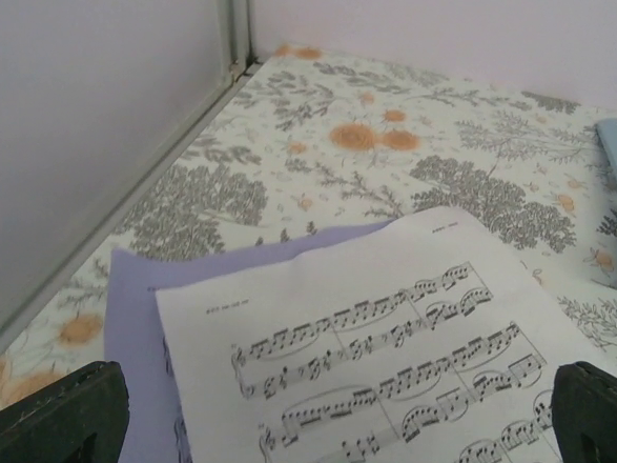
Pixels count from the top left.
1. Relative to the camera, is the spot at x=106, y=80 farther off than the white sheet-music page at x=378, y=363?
yes
